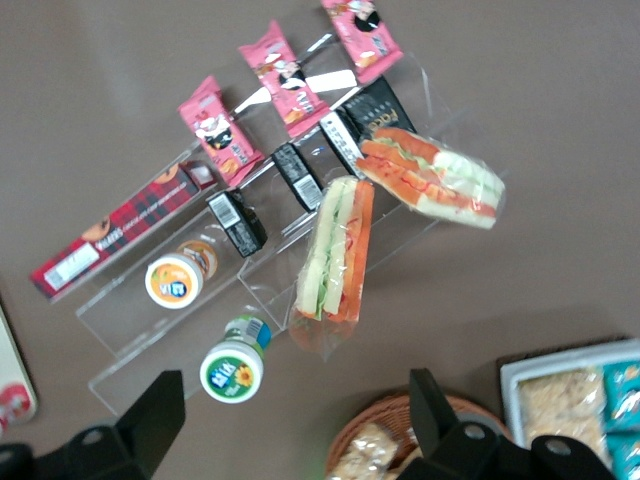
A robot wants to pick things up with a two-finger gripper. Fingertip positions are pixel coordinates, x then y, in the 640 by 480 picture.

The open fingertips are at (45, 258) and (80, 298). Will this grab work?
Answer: No

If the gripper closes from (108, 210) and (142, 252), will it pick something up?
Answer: Yes

